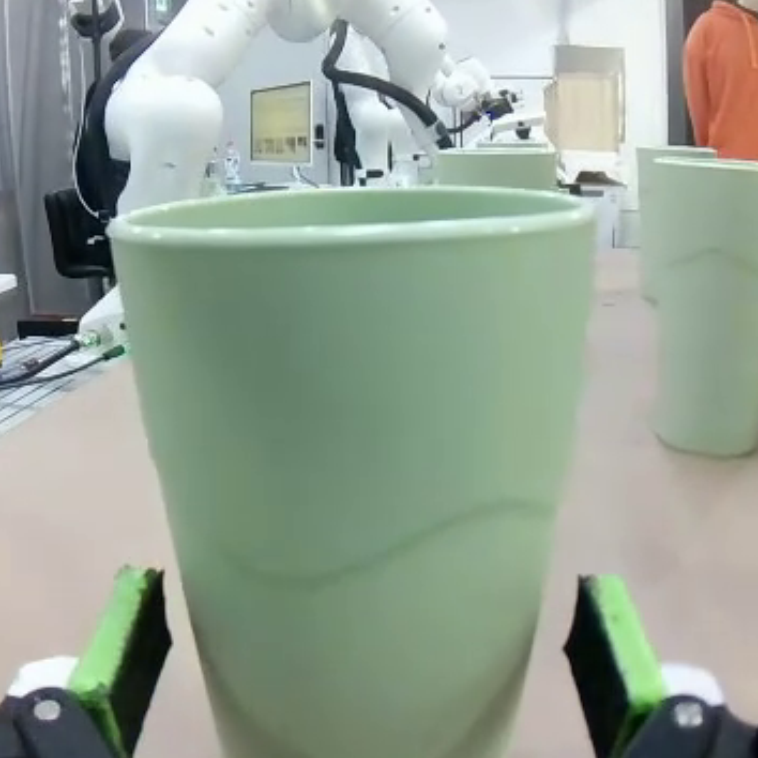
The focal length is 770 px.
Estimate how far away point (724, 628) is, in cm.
25.4
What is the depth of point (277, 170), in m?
3.464
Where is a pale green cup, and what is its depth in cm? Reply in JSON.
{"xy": [358, 356], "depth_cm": 10.6}
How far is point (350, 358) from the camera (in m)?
0.106
